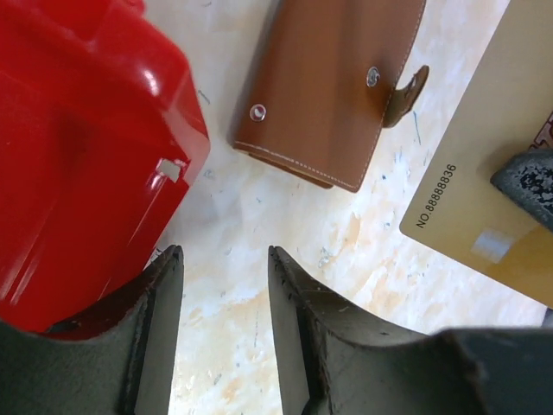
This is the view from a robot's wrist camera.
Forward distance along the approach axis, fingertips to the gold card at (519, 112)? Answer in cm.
0.6
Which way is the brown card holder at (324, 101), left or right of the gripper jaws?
right
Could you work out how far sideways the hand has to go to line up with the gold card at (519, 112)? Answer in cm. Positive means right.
8.3
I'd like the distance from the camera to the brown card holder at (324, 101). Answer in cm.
15.9
